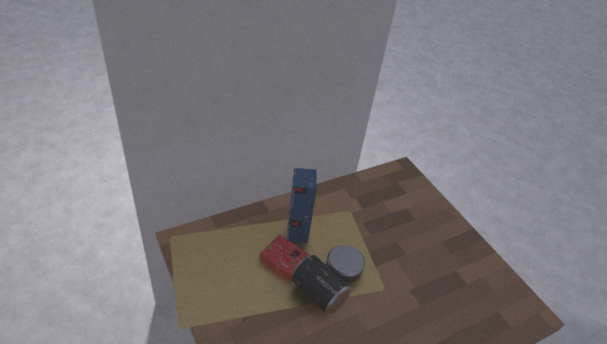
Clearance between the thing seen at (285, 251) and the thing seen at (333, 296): 1.0 cm
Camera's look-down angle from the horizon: 43 deg
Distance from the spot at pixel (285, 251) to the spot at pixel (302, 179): 17.7 cm
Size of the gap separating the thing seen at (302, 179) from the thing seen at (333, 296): 7.3 cm
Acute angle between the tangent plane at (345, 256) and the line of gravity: 90 deg
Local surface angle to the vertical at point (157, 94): 0 deg
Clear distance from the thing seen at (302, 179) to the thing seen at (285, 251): 0.9 cm
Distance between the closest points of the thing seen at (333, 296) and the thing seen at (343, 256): 1.2 cm
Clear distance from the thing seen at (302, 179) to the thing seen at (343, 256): 6.2 cm
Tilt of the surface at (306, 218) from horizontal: 90 deg
